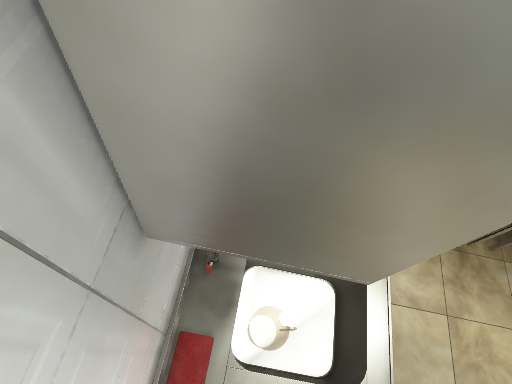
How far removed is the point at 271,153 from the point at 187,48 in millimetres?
82

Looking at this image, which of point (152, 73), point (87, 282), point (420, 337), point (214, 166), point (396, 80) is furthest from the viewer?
point (420, 337)

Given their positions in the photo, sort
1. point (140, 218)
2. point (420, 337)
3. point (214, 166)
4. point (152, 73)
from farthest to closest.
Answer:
point (420, 337) > point (140, 218) > point (214, 166) > point (152, 73)

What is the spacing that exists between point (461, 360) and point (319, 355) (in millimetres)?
1286

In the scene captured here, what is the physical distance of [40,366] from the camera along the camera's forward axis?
21.6 centimetres

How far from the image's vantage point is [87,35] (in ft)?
0.480

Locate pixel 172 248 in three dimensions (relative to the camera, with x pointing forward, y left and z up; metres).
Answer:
(0.638, 0.170, -0.115)

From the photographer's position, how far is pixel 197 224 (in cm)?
33.2

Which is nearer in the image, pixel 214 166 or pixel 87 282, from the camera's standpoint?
pixel 214 166

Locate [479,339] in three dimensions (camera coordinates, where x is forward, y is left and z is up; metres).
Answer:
(1.936, -1.379, -0.910)

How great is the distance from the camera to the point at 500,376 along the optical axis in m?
1.853

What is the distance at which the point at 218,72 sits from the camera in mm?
152

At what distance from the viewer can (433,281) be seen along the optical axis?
206.8 centimetres

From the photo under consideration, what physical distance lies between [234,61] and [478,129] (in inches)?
4.89

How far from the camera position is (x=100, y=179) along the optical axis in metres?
0.242

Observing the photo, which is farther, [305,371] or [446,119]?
[305,371]

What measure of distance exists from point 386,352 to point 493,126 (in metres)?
1.000

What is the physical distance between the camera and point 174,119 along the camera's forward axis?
0.619 ft

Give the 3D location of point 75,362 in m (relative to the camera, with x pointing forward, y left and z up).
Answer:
(0.275, 0.158, -0.149)

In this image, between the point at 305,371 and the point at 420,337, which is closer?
the point at 305,371

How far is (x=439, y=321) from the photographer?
6.397 ft

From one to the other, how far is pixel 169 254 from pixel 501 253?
2.546m

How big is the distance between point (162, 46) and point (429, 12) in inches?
4.34
